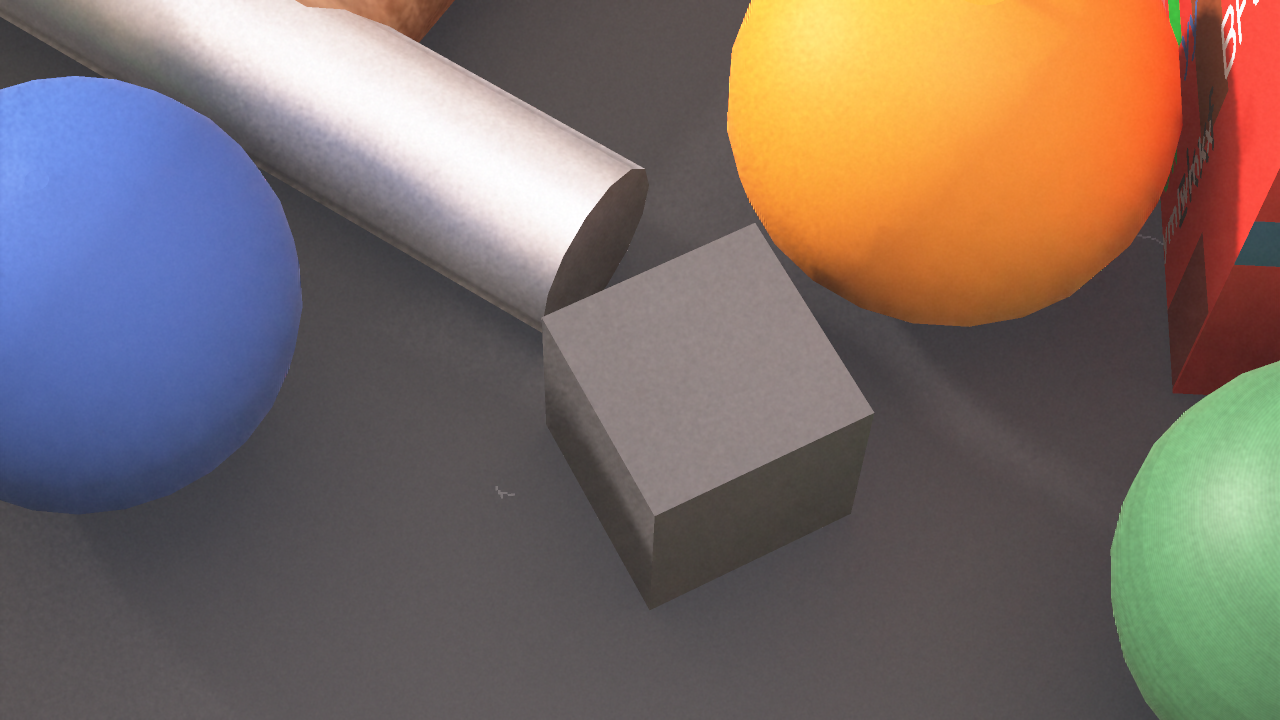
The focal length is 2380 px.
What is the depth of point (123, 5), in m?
0.34
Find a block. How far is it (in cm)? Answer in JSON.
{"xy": [703, 414], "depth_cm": 30.1}
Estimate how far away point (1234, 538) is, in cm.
27.4
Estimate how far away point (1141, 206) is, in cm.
31.3
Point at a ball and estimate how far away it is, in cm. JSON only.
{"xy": [132, 295], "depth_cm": 28.5}
